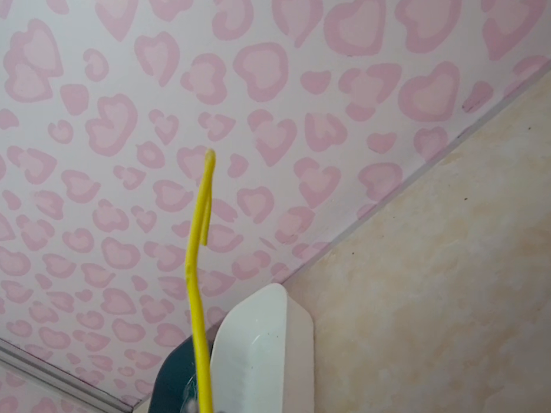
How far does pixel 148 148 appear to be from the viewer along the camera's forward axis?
57.4 cm

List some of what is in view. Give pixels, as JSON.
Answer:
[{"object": "thin bright yellow cable", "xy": [198, 323]}]

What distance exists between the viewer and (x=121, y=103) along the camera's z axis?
1.765 feet

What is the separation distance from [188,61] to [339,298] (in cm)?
35.8

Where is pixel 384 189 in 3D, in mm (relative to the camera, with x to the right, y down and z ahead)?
(152, -23, 623)

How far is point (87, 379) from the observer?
2.846ft

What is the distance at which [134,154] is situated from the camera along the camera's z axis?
0.58 meters

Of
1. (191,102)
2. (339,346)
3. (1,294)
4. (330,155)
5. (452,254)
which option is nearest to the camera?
(452,254)

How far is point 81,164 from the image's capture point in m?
0.58

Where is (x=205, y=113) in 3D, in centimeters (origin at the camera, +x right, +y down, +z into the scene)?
(-10.2, -12.2, 55.0)

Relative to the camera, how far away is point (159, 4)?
476mm

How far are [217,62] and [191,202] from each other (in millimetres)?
212

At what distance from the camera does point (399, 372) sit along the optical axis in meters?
0.43

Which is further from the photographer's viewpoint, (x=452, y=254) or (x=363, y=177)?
(x=363, y=177)

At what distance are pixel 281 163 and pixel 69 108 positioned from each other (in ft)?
1.06

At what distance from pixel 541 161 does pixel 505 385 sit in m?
0.21

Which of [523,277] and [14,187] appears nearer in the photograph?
[523,277]

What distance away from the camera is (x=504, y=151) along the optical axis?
1.612ft
